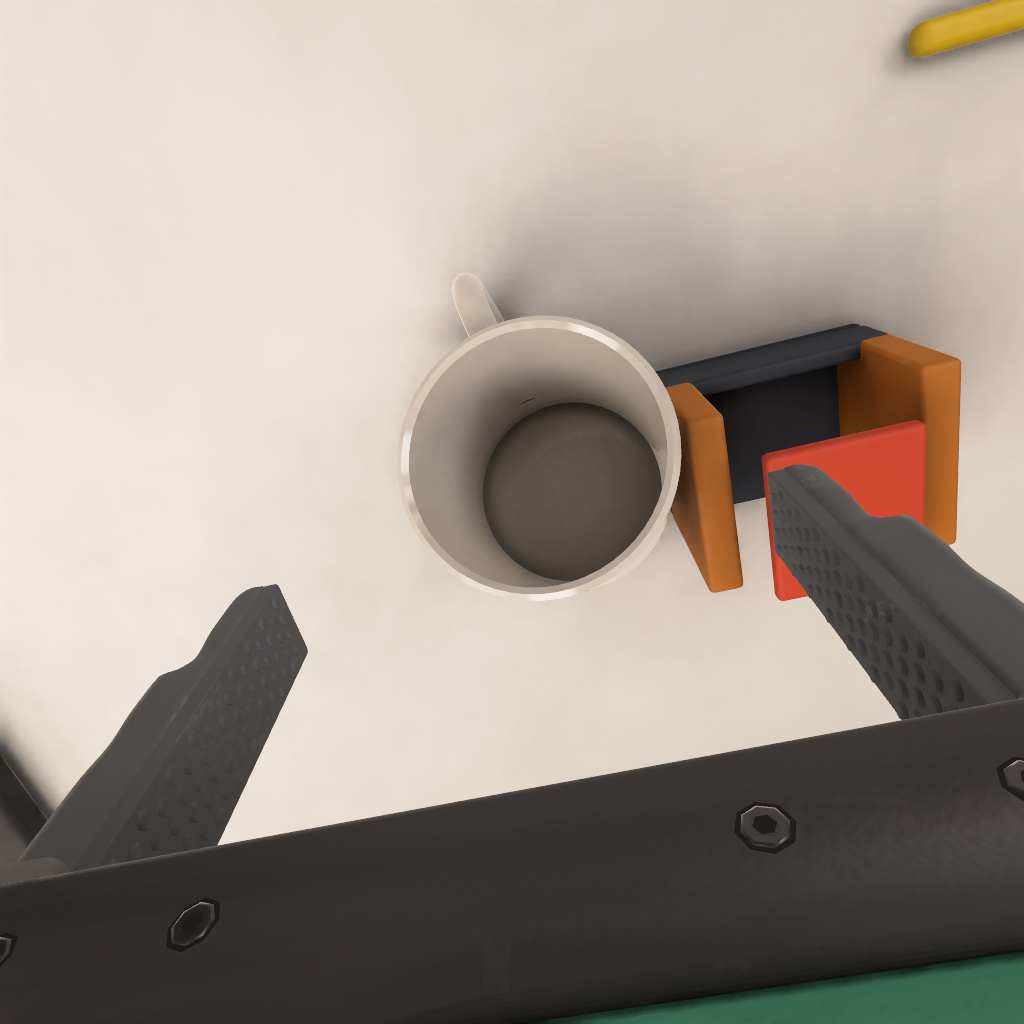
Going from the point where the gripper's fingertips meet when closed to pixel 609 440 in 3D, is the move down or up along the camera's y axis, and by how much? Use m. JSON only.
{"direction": "up", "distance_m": 0.043}

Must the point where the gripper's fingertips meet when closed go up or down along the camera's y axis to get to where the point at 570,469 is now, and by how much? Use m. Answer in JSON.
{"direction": "up", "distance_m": 0.031}

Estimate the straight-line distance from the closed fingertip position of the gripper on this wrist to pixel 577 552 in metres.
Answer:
0.137

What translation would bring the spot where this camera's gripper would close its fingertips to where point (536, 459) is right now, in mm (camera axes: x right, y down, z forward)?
(8, -36, 143)

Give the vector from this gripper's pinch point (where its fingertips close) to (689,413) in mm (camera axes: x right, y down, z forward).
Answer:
(59, -47, 80)

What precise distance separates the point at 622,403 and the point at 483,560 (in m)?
0.084

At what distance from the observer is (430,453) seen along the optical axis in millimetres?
236

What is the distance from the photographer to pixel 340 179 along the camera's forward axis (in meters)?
0.262

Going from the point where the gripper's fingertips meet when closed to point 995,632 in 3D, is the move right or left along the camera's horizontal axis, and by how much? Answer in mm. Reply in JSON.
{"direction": "right", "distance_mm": 58}

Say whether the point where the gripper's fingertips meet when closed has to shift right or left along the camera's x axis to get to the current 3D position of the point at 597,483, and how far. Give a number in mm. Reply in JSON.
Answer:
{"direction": "right", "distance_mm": 34}

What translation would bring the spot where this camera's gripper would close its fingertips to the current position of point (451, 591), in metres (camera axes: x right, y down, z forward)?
(-0.033, 0.028, 0.189)

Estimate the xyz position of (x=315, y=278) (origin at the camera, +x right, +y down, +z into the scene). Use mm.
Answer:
(-82, -97, 278)

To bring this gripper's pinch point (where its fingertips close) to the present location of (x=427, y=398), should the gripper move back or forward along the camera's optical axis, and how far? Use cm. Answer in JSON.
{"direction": "forward", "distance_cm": 6.8}

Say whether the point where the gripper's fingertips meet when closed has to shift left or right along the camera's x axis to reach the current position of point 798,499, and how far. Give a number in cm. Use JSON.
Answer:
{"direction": "right", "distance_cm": 5.2}

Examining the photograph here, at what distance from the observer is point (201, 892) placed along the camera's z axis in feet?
0.205

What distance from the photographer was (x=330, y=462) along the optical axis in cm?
31.2

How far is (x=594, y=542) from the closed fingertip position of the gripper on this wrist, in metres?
0.137

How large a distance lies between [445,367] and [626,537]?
11.2 centimetres

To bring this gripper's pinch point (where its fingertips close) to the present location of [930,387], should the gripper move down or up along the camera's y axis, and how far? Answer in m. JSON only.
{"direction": "up", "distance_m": 0.053}

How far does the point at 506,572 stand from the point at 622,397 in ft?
0.262
